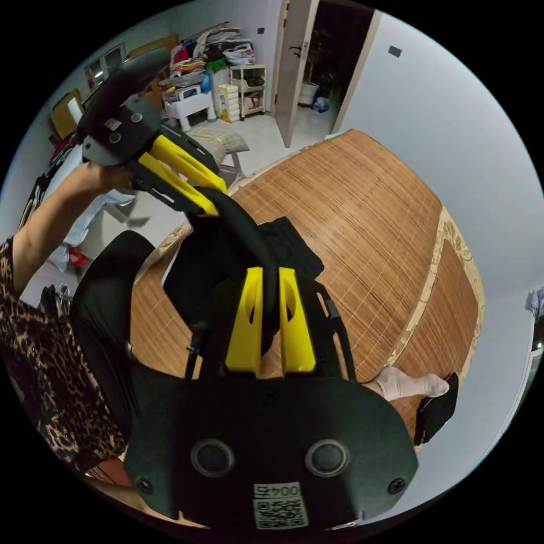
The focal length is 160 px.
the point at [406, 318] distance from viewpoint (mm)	505
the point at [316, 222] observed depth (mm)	582
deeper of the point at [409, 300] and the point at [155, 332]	point at [409, 300]
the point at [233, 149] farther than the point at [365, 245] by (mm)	294
